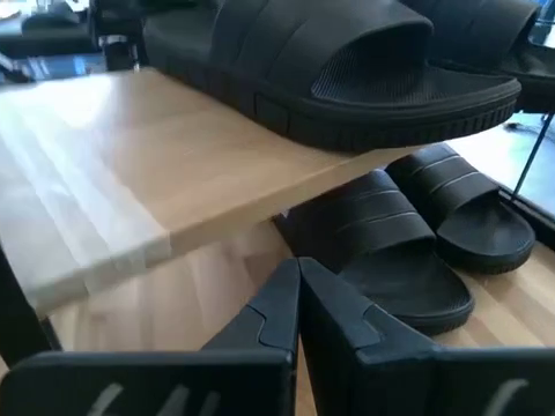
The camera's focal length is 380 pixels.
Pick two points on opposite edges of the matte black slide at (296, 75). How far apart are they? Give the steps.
Physical size ≈ 18.9 cm
Edge pixels: (171, 75), (486, 75)
Apparent size = 486 - 171 = 315 px
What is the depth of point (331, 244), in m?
0.30
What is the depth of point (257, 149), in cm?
17.3
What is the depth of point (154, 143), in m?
0.18
